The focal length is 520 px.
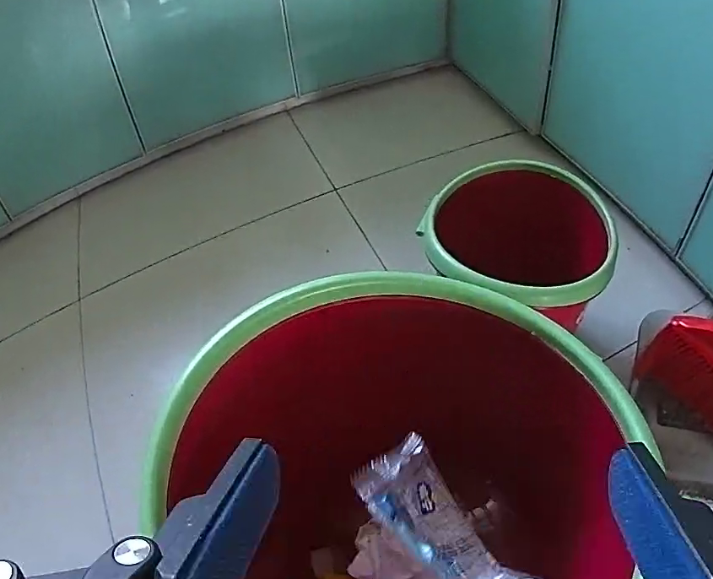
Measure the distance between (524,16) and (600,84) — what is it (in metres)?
0.24

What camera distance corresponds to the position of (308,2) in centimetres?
108.9

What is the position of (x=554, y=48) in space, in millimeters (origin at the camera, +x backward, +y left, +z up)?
(-906, -379, 488)

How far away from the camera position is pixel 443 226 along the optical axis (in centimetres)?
67.6

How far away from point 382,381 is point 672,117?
69.4cm

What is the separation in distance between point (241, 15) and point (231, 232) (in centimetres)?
50.1

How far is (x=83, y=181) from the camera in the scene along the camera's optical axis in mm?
1170

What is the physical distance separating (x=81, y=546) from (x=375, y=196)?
0.85m

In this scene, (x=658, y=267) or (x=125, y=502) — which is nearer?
(x=125, y=502)

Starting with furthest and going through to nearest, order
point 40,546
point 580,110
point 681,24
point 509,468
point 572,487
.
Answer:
point 580,110, point 40,546, point 681,24, point 509,468, point 572,487

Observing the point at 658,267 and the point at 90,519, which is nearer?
the point at 90,519

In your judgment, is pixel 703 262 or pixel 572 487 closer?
pixel 572 487

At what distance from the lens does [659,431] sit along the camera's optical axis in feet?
2.14

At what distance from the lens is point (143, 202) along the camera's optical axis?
1.14 metres

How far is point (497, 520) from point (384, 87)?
47.71 inches

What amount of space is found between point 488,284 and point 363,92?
3.095 feet

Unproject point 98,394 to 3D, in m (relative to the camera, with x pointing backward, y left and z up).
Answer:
(-0.832, 0.465, -0.178)

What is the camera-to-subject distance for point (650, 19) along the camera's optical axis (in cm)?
64.8

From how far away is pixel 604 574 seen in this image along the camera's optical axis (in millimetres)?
206

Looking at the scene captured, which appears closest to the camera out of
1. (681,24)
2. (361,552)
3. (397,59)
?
(361,552)

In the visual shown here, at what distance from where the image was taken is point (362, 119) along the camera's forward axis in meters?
1.24

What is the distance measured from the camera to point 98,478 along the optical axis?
0.73m

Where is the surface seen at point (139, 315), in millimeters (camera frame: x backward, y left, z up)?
(-932, 416, -45)
